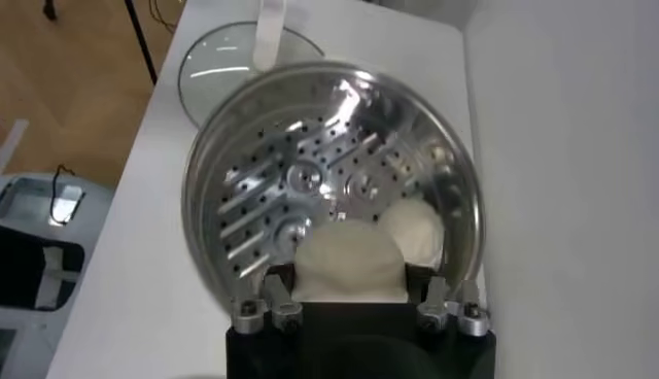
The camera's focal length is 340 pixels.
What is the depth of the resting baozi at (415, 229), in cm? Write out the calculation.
Real span ≈ 8.0 cm
Endpoints: (395, 202), (440, 263)
Span in pixels = √((440 - 395)² + (263 - 202)²) = 76 px
Distance = focal length × real span / span in pixels = 340 × 8.0 / 76 = 35.8 cm
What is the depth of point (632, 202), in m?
0.357
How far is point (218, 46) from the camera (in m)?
0.625
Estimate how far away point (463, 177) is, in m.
0.353
